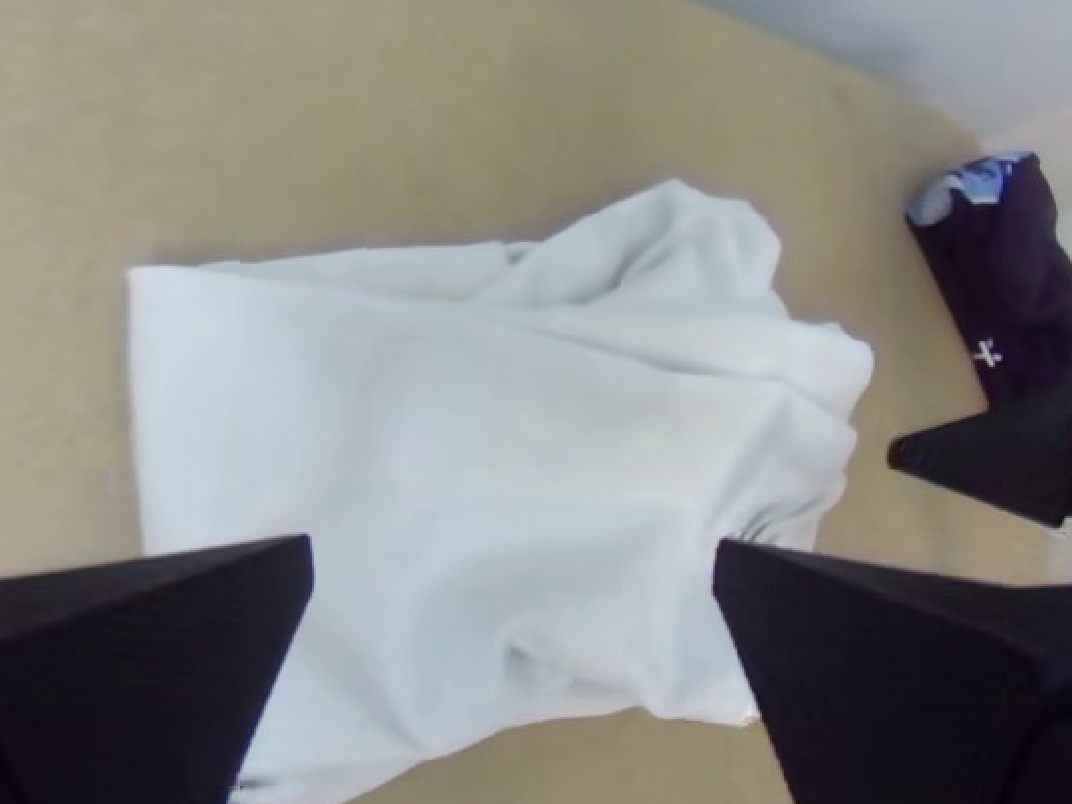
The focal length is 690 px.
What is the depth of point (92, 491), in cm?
21.1
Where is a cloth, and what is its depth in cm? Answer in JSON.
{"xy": [400, 467], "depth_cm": 23.3}
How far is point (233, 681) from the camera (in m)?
0.078
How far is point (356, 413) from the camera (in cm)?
23.0
